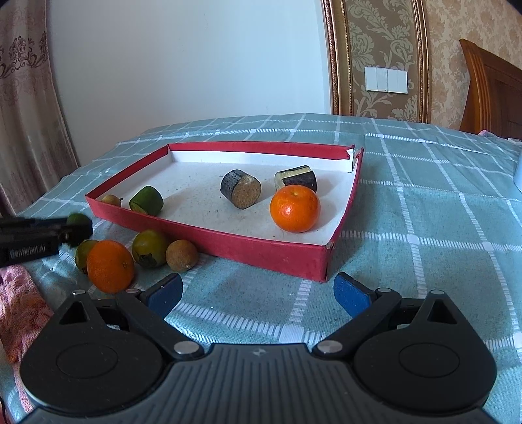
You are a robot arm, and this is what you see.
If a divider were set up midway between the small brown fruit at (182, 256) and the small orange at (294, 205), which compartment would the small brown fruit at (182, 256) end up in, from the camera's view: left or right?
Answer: left
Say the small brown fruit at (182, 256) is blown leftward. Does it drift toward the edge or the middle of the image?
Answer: the edge
